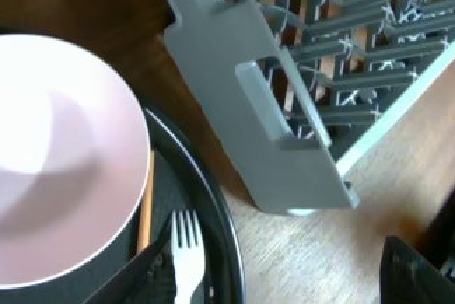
how far sideways is the white bowl near x=7, y=161 from the tool tip
Use inches. Roughly 5.9 inches to the left for the white bowl near x=7, y=161.
Measured only along the gripper's pointing direction, how far away from the fingertips is the white bowl near x=7, y=161 (inches)? Looks like 5.4 inches.
